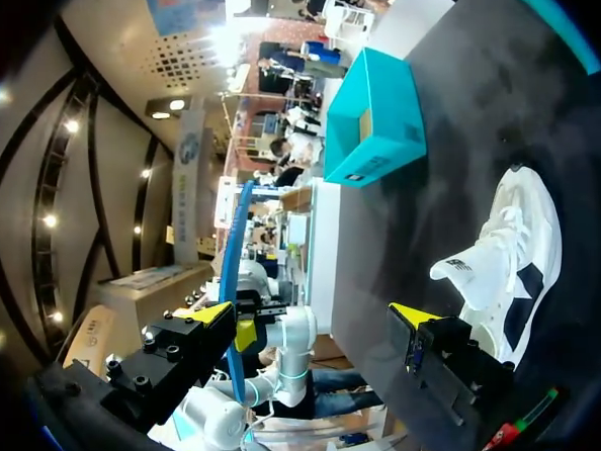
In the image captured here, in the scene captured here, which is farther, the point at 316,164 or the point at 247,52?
the point at 247,52

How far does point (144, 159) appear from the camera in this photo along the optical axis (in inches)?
207.40

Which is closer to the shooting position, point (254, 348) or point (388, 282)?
point (254, 348)

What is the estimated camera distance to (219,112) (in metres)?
5.562

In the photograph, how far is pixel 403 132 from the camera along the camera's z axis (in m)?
0.374

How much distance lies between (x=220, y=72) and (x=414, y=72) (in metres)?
6.170

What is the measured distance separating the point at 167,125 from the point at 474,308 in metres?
7.709

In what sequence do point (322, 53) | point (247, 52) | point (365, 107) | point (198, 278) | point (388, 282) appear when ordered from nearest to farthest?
point (388, 282) → point (365, 107) → point (322, 53) → point (247, 52) → point (198, 278)

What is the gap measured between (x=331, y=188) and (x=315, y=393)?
1328 millimetres

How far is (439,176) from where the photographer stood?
0.348 metres

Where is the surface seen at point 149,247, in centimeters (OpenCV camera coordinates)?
(-530.3, 72.5, 605.7)

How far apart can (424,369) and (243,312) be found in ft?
0.824

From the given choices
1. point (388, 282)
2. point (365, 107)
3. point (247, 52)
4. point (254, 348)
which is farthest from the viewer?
point (247, 52)

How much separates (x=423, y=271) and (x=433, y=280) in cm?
3.7

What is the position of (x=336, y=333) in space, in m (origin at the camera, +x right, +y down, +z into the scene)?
(0.153, 0.471, 0.837)

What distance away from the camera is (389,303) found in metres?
0.491

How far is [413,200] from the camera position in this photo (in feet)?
1.431

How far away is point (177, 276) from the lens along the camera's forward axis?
230.24 inches

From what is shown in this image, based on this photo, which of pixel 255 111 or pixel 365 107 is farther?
pixel 255 111

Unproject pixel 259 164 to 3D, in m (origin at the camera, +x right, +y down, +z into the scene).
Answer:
(-1.289, -1.911, 6.389)

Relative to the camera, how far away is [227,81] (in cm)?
485.3

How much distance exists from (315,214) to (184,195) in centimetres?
619.3

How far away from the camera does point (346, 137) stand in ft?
2.447
